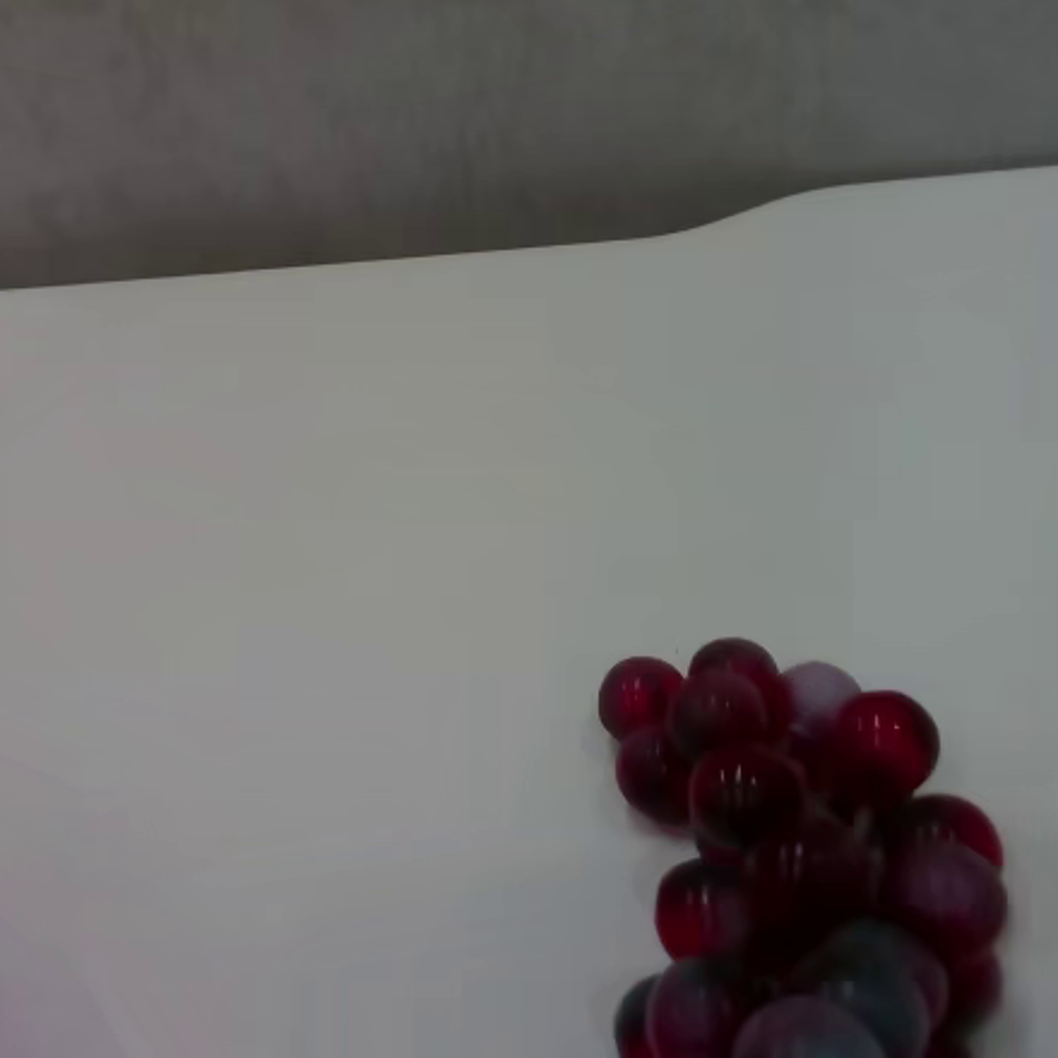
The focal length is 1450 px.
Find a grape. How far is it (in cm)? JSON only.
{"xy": [640, 686], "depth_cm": 31.0}
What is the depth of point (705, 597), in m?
0.352
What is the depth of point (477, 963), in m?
0.283
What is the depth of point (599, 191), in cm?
53.7
